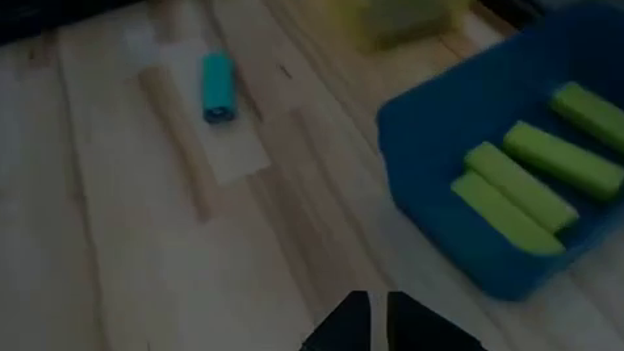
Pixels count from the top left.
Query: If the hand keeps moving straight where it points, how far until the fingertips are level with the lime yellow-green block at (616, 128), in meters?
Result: 0.193 m
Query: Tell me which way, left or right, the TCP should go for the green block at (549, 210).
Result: right
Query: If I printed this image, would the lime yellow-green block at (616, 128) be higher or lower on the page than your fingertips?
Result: higher
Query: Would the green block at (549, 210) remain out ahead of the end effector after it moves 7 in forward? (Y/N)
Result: N
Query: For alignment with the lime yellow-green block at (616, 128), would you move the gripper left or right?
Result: right
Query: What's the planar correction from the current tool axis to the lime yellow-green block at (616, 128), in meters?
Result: 0.173 m right and 0.023 m up
